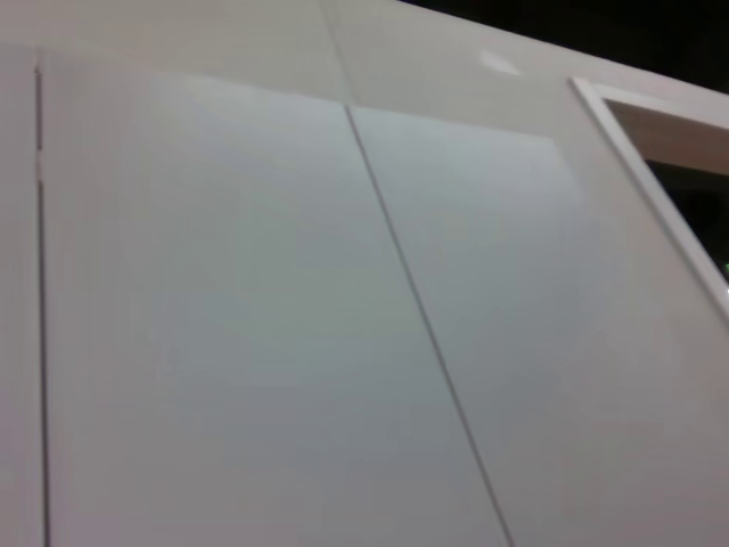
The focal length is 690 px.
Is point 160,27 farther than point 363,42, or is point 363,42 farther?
point 363,42

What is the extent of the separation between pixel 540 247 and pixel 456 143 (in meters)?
0.216

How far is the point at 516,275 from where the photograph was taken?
0.954 metres

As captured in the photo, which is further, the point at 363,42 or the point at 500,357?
the point at 363,42

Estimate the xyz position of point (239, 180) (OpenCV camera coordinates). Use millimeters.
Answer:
(-157, -112, 817)

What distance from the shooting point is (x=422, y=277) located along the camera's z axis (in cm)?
86.2

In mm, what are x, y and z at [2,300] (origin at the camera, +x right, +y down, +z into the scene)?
(-318, 22, 600)

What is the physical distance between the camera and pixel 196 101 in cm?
86.9

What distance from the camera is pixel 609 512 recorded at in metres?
0.769

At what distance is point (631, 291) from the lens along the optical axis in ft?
3.483

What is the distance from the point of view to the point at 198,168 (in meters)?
0.800

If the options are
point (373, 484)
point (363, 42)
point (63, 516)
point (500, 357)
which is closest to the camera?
point (63, 516)

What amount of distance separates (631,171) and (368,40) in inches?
21.79

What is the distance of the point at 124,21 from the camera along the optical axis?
89.9 cm

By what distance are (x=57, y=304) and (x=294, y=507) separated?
277 mm

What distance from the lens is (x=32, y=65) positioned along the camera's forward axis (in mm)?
779

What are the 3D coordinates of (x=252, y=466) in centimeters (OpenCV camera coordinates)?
(-10.6, 16.9, 61.2)

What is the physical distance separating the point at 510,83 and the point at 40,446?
3.471 ft

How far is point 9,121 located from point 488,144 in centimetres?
70.4

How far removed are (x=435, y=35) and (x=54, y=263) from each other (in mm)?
887

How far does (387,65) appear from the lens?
3.752 ft

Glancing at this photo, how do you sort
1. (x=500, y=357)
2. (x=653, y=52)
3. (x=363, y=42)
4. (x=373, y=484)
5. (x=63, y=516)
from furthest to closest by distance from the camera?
1. (x=653, y=52)
2. (x=363, y=42)
3. (x=500, y=357)
4. (x=373, y=484)
5. (x=63, y=516)

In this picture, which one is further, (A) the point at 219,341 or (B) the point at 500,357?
(B) the point at 500,357
